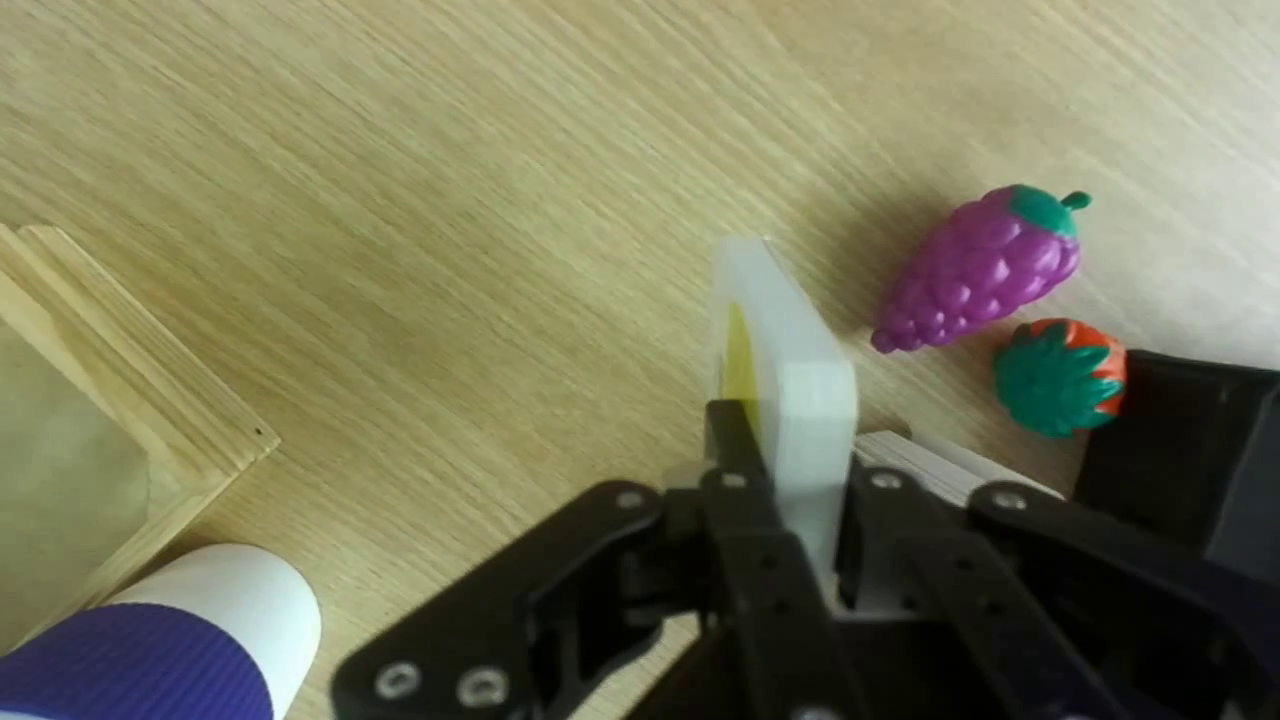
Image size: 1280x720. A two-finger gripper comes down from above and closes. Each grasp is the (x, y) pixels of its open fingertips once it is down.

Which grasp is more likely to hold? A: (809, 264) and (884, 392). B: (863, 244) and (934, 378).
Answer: B

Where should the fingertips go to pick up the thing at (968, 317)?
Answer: [[913, 205], [983, 340]]

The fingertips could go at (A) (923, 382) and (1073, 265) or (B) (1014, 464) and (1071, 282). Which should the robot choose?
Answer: B

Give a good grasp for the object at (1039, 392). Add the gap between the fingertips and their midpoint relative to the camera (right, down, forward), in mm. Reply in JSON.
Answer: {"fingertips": [[1009, 454], [1063, 289]], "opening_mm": 67, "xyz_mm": [154, 4, 285]}

